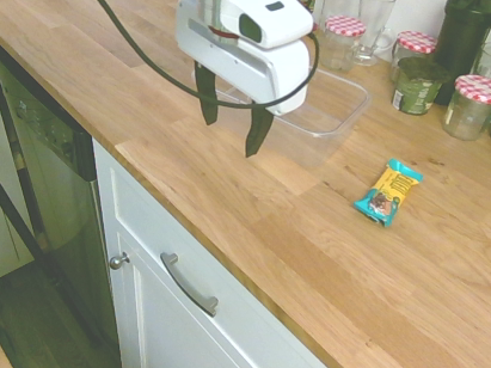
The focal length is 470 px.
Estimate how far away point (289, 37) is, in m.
0.456
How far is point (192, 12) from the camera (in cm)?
54.8
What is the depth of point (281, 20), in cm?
45.5
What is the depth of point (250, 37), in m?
0.463
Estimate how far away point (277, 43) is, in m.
0.451
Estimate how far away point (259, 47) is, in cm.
46.7
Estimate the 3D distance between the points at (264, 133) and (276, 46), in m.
0.148
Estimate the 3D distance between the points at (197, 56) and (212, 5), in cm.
11.3
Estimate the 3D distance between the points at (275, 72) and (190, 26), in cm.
15.4
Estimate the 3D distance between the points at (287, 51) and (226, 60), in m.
0.093
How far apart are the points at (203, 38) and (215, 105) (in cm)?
10.8
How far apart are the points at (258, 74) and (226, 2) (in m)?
0.082
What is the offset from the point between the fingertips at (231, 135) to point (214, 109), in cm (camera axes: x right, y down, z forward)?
-2.3, -3.6, 1.1
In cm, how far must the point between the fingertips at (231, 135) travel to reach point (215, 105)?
4.7
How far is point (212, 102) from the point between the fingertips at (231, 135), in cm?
5.1
